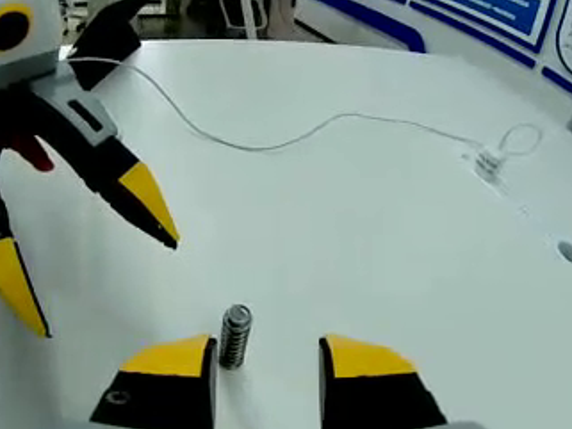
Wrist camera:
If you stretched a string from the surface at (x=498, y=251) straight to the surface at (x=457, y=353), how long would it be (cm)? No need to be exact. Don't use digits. Fifteen centimetres
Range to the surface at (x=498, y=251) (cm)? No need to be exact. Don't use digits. Thirty-six centimetres
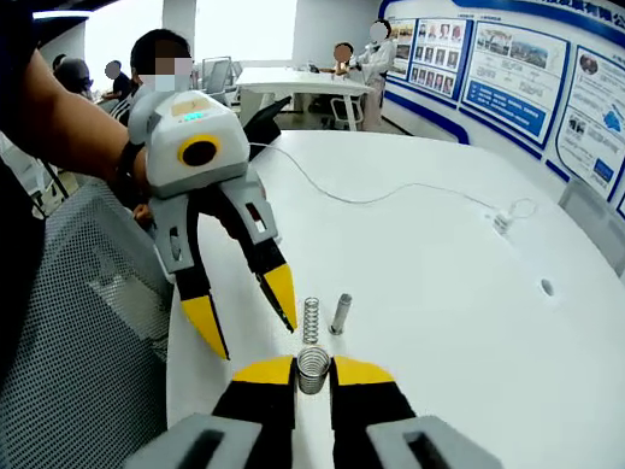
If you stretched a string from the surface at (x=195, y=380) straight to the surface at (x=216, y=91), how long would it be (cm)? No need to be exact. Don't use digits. Two hundred ninety-seven centimetres
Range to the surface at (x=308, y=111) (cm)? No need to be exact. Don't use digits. Two hundred sixty-two centimetres
